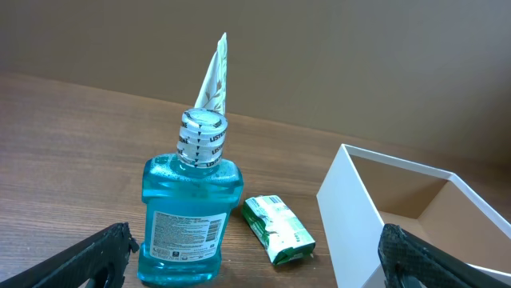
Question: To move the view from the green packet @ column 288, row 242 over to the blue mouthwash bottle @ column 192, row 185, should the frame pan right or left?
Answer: left

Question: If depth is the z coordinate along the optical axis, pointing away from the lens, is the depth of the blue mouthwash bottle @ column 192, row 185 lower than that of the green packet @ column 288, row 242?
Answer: yes

